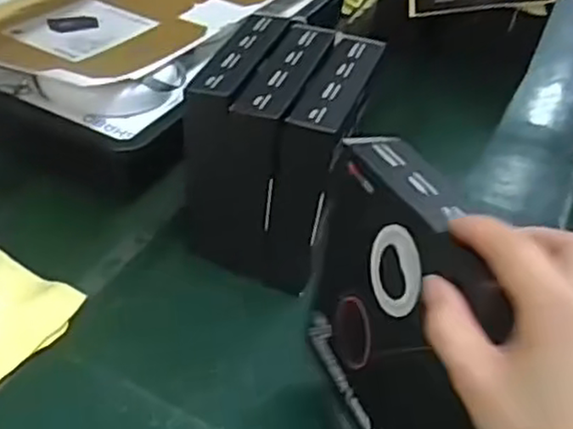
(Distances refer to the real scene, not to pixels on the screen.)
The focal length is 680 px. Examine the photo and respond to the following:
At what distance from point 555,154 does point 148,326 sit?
18.90 inches

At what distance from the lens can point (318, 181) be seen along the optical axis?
1.635ft

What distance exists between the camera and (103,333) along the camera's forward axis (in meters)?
0.49

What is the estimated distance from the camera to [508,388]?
0.27m

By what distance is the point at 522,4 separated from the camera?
0.88 m

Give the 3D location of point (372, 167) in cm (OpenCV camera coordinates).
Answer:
(4.4, -2.4, 39.0)

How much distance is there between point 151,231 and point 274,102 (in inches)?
7.02

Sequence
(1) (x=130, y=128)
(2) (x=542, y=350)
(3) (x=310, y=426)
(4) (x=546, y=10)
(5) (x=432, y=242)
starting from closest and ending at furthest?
(2) (x=542, y=350)
(5) (x=432, y=242)
(3) (x=310, y=426)
(1) (x=130, y=128)
(4) (x=546, y=10)

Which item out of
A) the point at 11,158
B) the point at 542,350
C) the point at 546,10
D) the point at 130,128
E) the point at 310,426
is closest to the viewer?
the point at 542,350

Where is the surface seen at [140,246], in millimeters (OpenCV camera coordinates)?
(-129, 28, 589)

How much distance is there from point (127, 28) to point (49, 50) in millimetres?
100

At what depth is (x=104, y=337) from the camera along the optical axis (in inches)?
19.09

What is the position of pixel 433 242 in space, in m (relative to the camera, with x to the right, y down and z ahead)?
(0.066, 0.015, 0.335)

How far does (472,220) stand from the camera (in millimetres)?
317

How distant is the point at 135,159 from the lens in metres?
0.60

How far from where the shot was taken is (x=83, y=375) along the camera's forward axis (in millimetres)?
461

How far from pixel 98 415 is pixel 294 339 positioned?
15.4cm

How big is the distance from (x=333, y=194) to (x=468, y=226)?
190mm

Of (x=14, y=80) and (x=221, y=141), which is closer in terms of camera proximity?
(x=221, y=141)

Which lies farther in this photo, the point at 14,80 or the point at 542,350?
the point at 14,80

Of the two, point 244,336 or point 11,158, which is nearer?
point 244,336

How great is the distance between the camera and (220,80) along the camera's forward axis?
0.51 m

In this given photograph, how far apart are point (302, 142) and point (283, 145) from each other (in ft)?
0.05
